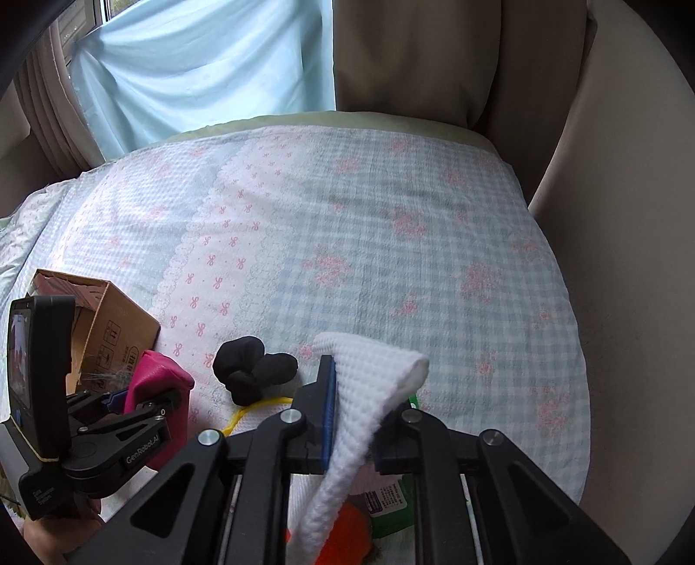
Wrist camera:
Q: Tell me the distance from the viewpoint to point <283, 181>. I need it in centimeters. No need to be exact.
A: 38 centimeters
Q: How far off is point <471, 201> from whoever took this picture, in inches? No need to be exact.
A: 13 inches
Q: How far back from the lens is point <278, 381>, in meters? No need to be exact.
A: 0.21 meters
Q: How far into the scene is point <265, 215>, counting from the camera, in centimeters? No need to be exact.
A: 34 centimeters
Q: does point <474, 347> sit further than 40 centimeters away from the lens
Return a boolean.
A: False
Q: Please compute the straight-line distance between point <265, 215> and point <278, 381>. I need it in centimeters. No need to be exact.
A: 23 centimeters
